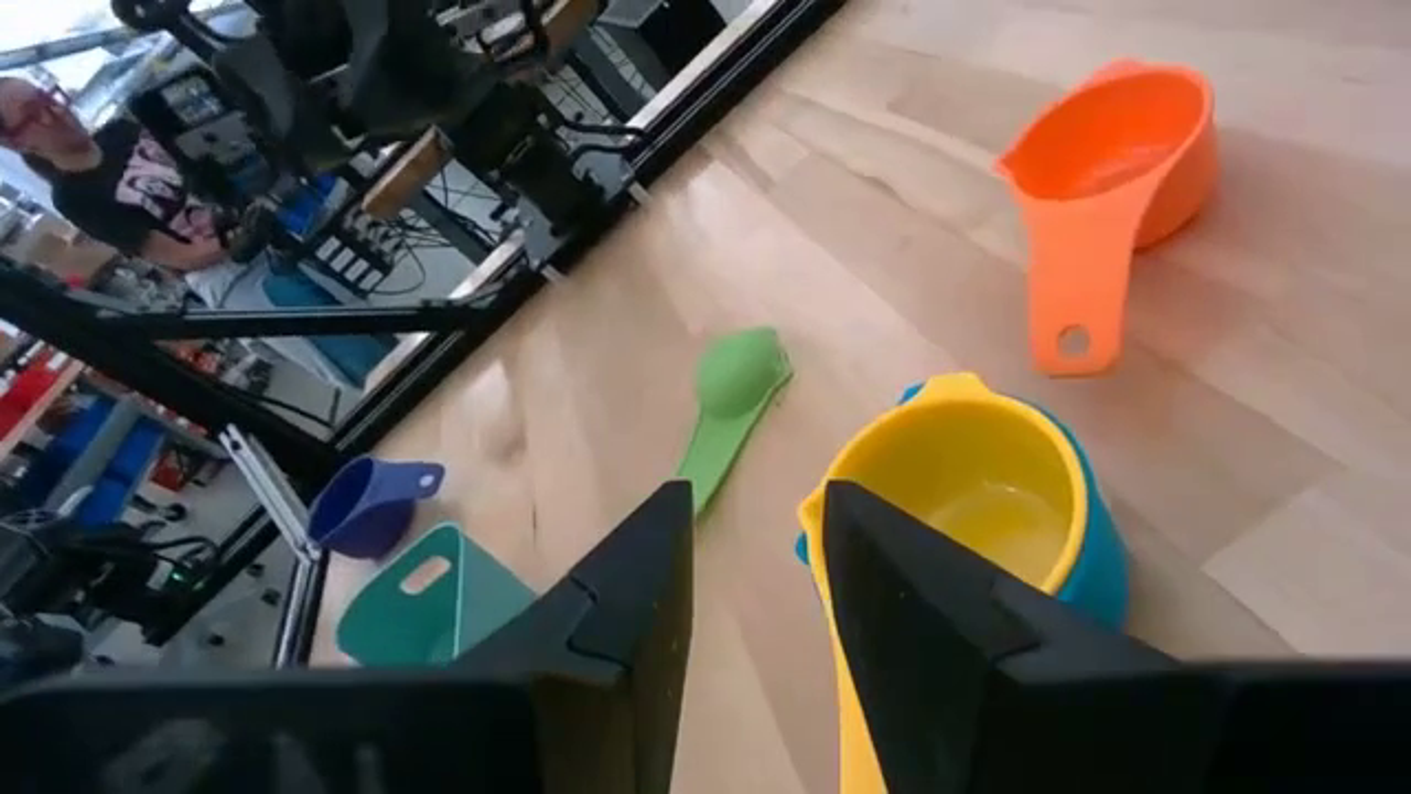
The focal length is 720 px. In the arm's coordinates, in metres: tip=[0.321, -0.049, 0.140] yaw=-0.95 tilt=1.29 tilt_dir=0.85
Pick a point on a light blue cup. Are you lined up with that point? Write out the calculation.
Light blue cup: at (1094, 587)
Going straight down, the gripper lands: below the picture
Gap right in the picture ≈ 0.027 m
Gap up in the picture ≈ 0.035 m
Picture right, in the arm's axes = (cos(yaw), sin(yaw)) = (cos(-0.95), sin(-0.95)) = (0.582, -0.813)
Picture up, in the arm's axes = (-sin(yaw), cos(yaw)) = (0.813, 0.582)
Move = gap right * picture right + gap up * picture up = 0.027 * (0.582, -0.813) + 0.035 * (0.813, 0.582) = (0.044, -0.002) m
New position = tip + move = (0.321, -0.049) + (0.044, -0.002) = (0.365, -0.051) m
Distance to move = sqrt(0.044^2 + (-0.002)^2) = 0.044 m
Lined up (within 0.02 m)? 0.044 >= 0.02, so no
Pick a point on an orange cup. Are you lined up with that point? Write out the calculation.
Orange cup: at (1110, 164)
Going straight down, the gripper lands: below the picture
Gap right in the picture ≈ 0.104 m
Gap up in the picture ≈ 0.219 m
Picture right, in the arm's axes = (cos(yaw), sin(yaw)) = (cos(-0.95), sin(-0.95)) = (0.582, -0.813)
Picture up, in the arm's axes = (-sin(yaw), cos(yaw)) = (0.813, 0.582)
Move = gap right * picture right + gap up * picture up = 0.104 * (0.582, -0.813) + 0.219 * (0.813, 0.582) = (0.239, 0.043) m
New position = tip + move = (0.321, -0.049) + (0.239, 0.043) = (0.560, -0.006) m
Distance to move = sqrt(0.239^2 + 0.043^2) = 0.243 m
Lined up (within 0.02 m)? 0.243 >= 0.02, so no
